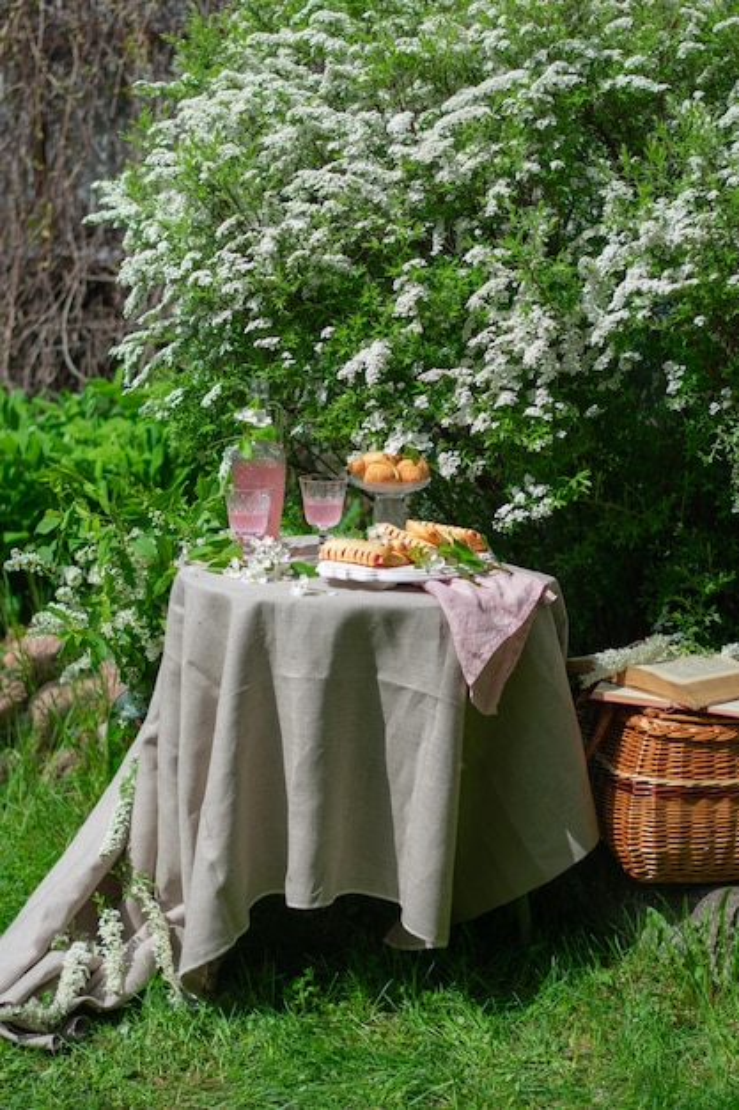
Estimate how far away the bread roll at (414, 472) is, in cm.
279.9
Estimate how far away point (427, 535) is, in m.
2.71
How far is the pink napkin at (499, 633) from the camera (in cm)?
246.3
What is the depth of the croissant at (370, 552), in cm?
254.7
